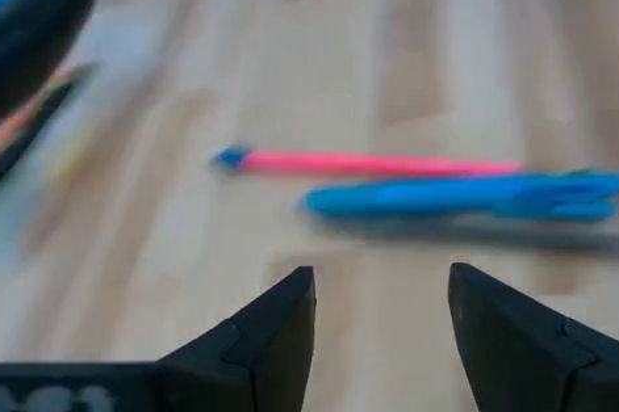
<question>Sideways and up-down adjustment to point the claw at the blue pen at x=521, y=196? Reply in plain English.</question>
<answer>In the plane perpendicular to the gripper's axis, the tool must move to align with the blue pen by 0.059 meters right and 0.003 meters up.</answer>
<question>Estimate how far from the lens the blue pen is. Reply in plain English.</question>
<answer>The estimated depth of the blue pen from the camera is 0.171 meters.</answer>
